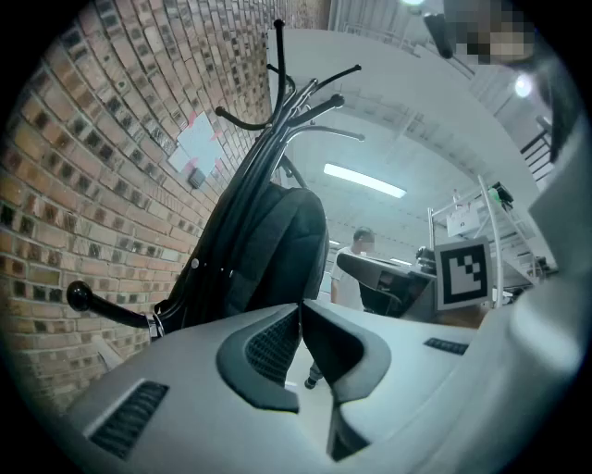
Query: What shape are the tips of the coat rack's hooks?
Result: Rounded, like small balls.
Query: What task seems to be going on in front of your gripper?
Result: A black bag seems to be getting hung on, or taken off, a black coat rack.
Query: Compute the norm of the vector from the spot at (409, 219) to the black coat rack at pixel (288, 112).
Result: About 3.27 m.
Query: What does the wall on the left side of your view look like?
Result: It has a brick pattern, with tan and reddish bricks mixed with darker ones.
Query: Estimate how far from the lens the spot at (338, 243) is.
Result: About 4.19 m.
